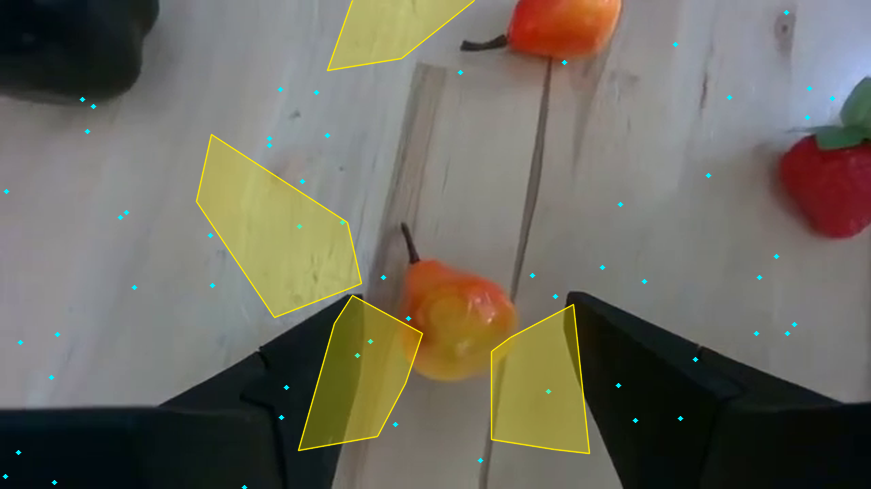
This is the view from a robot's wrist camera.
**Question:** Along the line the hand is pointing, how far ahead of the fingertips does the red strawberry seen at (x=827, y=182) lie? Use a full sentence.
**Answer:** The red strawberry seen at (x=827, y=182) lies ahead of the gripper tips, along the gripper axis, by 36 mm.

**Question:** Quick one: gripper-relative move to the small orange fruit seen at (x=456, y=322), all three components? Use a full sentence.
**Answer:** The hand-frame displacement from the fingertips to the small orange fruit seen at (x=456, y=322) is 5 mm to the left, 2 mm down and 1 mm forward.

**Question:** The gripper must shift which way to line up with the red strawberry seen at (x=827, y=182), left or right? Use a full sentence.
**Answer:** Aligning the TCP with the red strawberry seen at (x=827, y=182) requires a shift to the right.

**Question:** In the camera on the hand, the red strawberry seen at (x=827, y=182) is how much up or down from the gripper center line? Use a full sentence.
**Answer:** The vertical component of the red strawberry seen at (x=827, y=182)'s offset from the gripper axis, in the wrist image, is 26 mm up.

